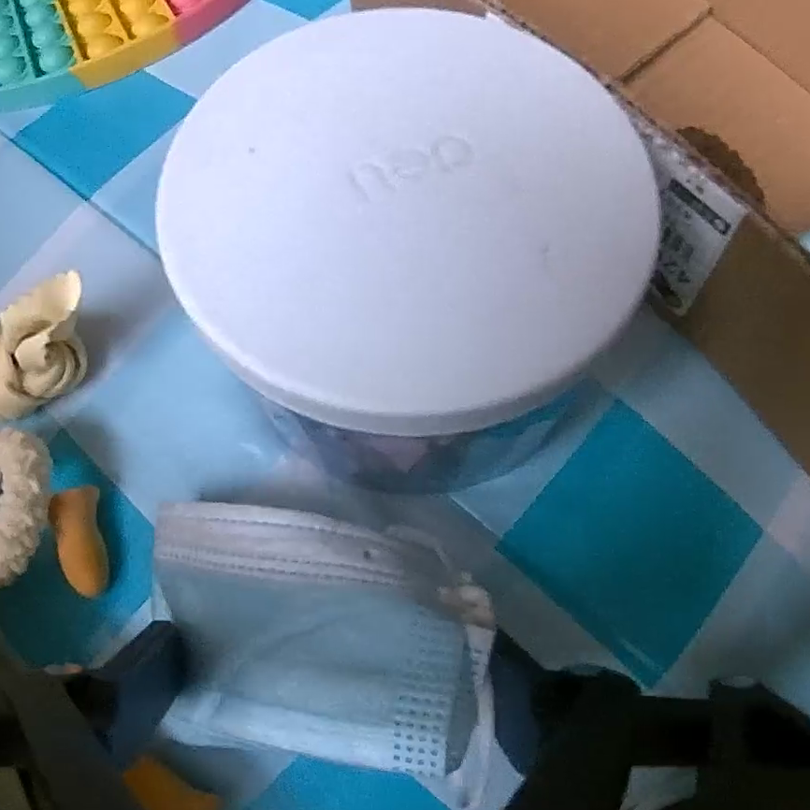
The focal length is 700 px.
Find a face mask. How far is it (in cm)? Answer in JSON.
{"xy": [341, 643], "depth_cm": 12.7}
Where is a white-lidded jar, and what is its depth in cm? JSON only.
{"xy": [409, 216], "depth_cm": 11.5}
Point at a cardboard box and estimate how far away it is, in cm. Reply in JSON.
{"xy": [731, 21], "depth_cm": 18.6}
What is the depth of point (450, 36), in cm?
12.4
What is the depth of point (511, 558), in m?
0.17
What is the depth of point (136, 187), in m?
0.21
